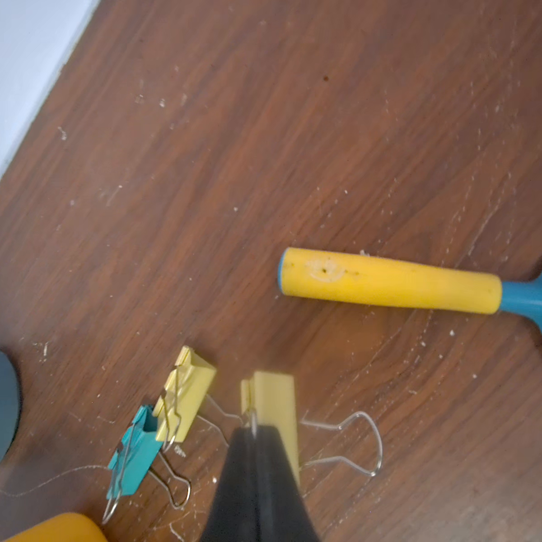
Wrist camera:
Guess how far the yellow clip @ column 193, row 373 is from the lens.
18.9 centimetres
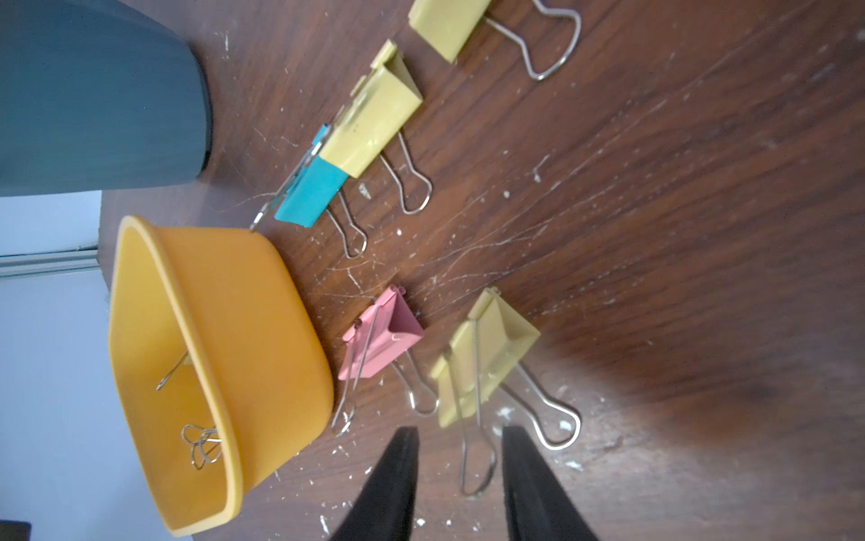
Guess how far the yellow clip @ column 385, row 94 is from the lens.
12.4 centimetres
